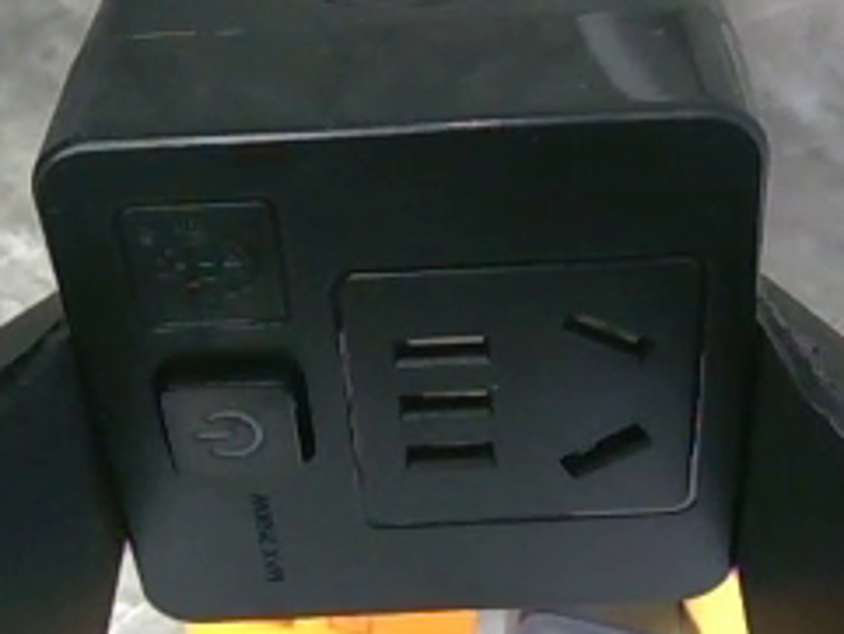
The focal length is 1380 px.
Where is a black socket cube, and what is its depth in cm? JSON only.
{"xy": [400, 183], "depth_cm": 11.0}
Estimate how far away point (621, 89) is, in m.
0.111
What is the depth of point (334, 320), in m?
0.117
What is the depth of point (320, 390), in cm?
12.1
